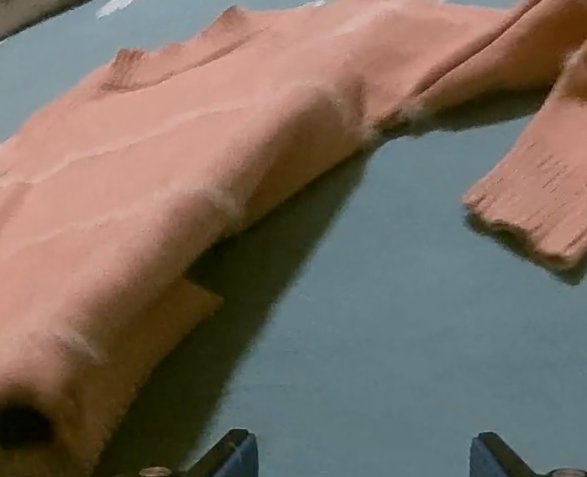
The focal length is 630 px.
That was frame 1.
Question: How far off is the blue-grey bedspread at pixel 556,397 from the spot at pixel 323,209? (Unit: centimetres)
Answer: Straight line: 16.9 centimetres.

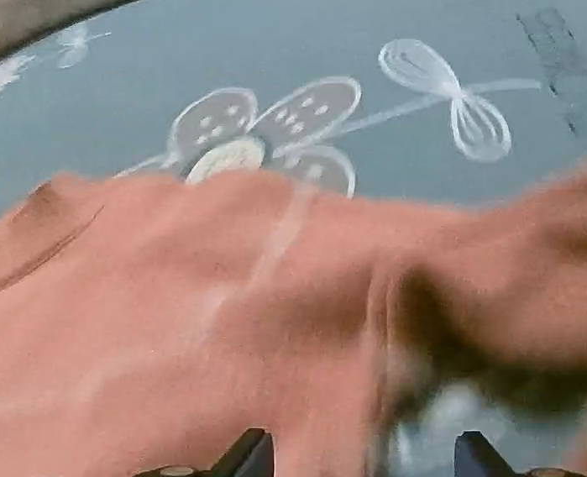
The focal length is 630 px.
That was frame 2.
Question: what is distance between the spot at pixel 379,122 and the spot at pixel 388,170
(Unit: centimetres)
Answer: approx 3.9 centimetres

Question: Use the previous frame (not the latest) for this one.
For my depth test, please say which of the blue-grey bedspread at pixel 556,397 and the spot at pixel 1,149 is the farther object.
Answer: the spot at pixel 1,149

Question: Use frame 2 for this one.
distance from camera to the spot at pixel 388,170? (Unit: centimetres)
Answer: I'd estimate 28.2 centimetres.

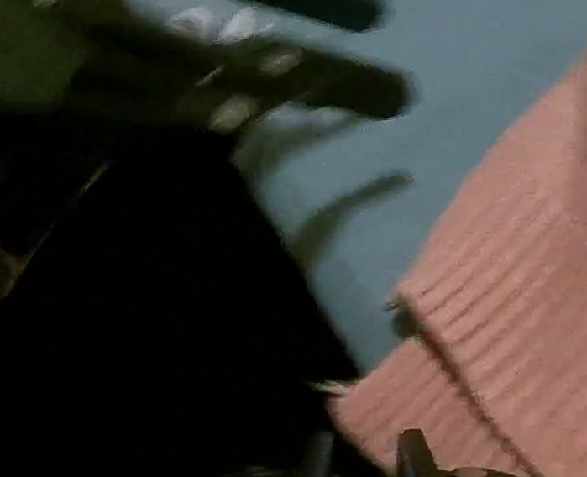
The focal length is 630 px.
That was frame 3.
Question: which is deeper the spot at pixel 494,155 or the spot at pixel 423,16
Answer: That's the spot at pixel 423,16.

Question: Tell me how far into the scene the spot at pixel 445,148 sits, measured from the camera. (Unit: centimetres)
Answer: Roughly 21.3 centimetres from the viewpoint.

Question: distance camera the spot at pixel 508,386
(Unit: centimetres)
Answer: I'd estimate 15.2 centimetres.

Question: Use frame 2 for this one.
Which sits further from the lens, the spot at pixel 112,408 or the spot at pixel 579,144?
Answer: Probably the spot at pixel 579,144.

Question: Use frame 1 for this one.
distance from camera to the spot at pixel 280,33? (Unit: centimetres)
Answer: I'd estimate 50.5 centimetres.

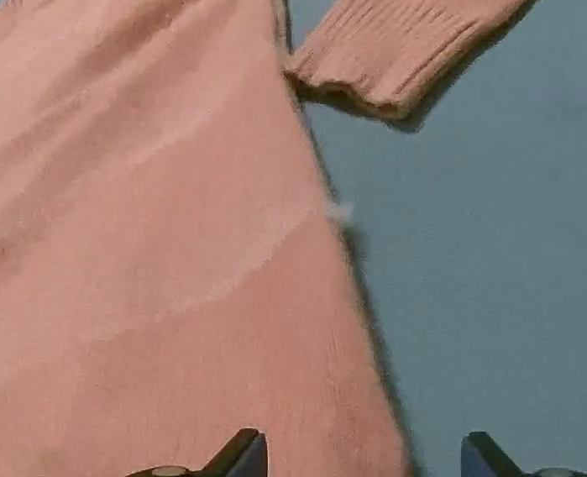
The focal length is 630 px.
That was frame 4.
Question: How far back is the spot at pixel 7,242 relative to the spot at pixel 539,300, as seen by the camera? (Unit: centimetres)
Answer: It's 12.7 centimetres deeper.

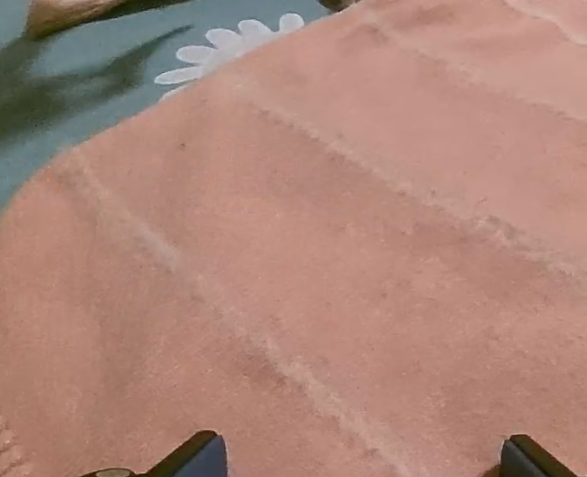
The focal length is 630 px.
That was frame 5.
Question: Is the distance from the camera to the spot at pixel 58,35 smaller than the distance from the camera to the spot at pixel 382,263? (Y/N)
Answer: N

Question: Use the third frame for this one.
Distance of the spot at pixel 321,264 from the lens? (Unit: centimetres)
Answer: 21.9 centimetres.

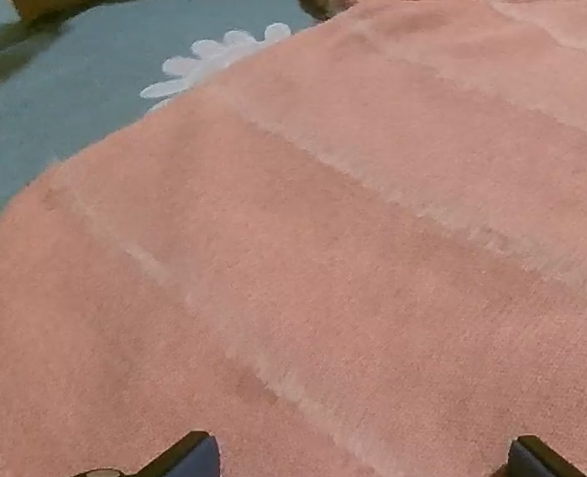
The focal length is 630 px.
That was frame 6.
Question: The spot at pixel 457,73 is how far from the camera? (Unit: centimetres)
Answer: Estimated at 29.2 centimetres.

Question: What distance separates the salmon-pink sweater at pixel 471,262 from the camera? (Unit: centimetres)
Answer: 19.7 centimetres, roughly.

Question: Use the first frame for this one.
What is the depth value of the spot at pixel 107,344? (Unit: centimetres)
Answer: The spot at pixel 107,344 sits about 26.4 centimetres away.

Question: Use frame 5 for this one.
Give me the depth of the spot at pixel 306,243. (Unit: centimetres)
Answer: Maybe 21.1 centimetres.

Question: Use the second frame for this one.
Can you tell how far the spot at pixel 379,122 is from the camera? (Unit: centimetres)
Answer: Maybe 30.9 centimetres.

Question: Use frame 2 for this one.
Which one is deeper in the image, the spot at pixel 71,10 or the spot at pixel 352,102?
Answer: It would be the spot at pixel 71,10.

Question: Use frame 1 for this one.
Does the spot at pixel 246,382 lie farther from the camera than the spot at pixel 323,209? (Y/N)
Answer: N

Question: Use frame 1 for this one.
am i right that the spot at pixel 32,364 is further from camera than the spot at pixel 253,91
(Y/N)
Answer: N

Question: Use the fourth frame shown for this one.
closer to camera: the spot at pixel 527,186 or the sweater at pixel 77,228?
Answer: That's the spot at pixel 527,186.

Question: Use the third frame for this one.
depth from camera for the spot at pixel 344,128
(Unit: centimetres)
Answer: 24.3 centimetres, roughly.

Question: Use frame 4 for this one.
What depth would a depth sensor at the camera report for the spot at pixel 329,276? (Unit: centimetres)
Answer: It's 20.1 centimetres away.

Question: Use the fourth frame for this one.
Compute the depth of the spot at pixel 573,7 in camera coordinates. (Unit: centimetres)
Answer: Looks like 22.8 centimetres.

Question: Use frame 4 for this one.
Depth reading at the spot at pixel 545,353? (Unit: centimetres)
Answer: Estimated at 16.3 centimetres.

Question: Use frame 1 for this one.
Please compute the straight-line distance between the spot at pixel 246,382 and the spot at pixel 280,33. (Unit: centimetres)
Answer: About 32.5 centimetres.

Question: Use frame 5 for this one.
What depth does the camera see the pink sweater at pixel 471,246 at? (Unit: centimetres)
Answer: Close to 20.2 centimetres.

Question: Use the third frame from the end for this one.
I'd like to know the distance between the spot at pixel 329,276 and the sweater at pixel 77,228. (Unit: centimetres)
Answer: About 13.7 centimetres, straight-line.

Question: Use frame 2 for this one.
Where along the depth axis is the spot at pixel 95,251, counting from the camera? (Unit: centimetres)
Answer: Roughly 27.7 centimetres from the viewpoint.

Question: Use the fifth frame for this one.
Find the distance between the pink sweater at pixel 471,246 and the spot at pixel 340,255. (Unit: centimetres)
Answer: It comes to 4.4 centimetres.

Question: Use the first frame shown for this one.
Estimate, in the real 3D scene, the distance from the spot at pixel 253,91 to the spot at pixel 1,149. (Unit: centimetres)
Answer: Roughly 28.8 centimetres in a straight line.

